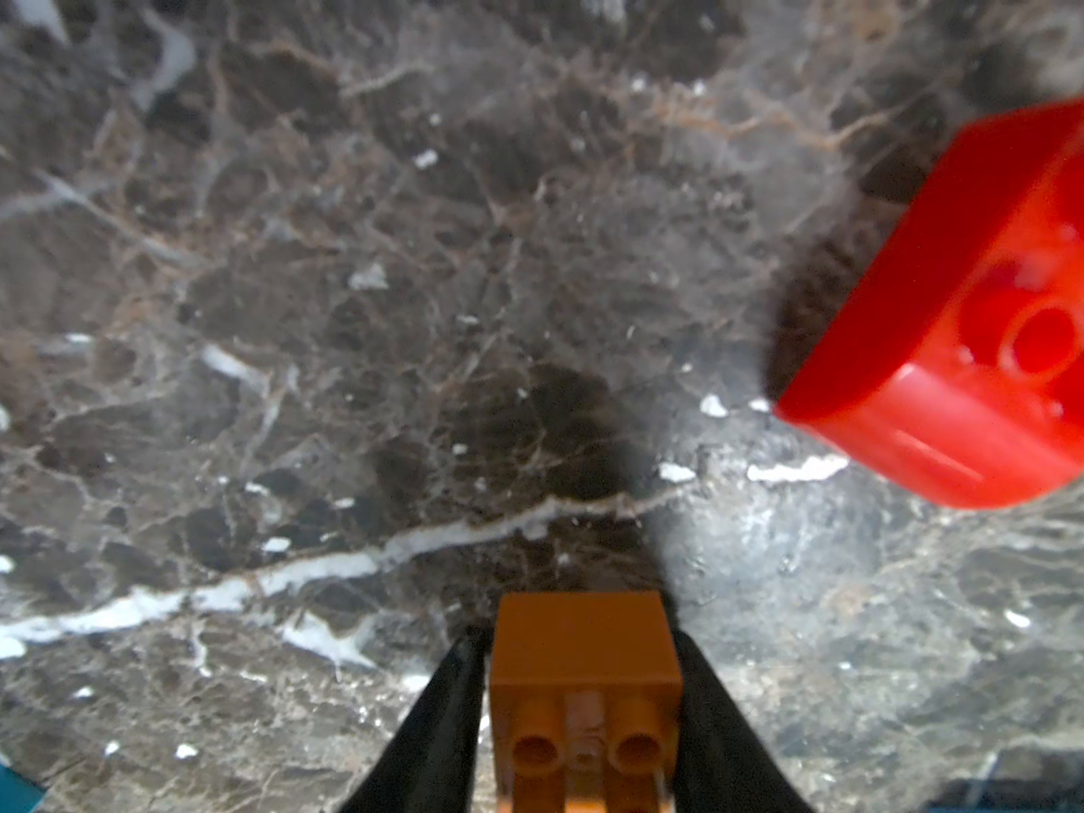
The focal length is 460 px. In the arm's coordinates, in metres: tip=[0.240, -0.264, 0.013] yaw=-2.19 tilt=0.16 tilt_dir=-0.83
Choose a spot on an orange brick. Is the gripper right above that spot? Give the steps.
Orange brick: at (584, 654)
Going straight down, the gripper lands at: (565, 652)
Gap right in the image ≈ 0.003 m
Gap up in the image ≈ 0.013 m
Image right, in the arm's axes = (cos(yaw), sin(yaw)) = (cos(-2.19), sin(-2.19)) = (-0.580, -0.814)
Image up, in the arm's axes = (-sin(yaw), cos(yaw)) = (0.814, -0.580)
Move = gap right * image right + gap up * image up = 0.003 * (-0.580, -0.814) + 0.013 * (0.814, -0.580) = (0.009, -0.010) m
Goal = tip + move = (0.240, -0.264) + (0.009, -0.010) = (0.249, -0.274) m
Length of the move = sqrt(0.009^2 + (-0.010)^2) = 0.013 m
Lined up (within 0.02 m)? 0.013 < 0.02, so yes
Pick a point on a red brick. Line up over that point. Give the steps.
Red brick: at (1009, 311)
Going straight down, the gripper lands at: (565, 652)
Gap right in the image ≈ 0.051 m
Gap up in the image ≈ 0.070 m
Image right, in the arm's axes = (cos(yaw), sin(yaw)) = (cos(-2.19), sin(-2.19)) = (-0.580, -0.814)
Image up, in the arm's axes = (-sin(yaw), cos(yaw)) = (0.814, -0.580)
Move = gap right * image right + gap up * image up = 0.051 * (-0.580, -0.814) + 0.070 * (0.814, -0.580) = (0.027, -0.082) m
Goal = tip + move = (0.240, -0.264) + (0.027, -0.082) = (0.267, -0.346) m
Length of the move = sqrt(0.027^2 + (-0.082)^2) = 0.086 m
Lined up already (within 0.02 m)? 0.086 >= 0.02, so no
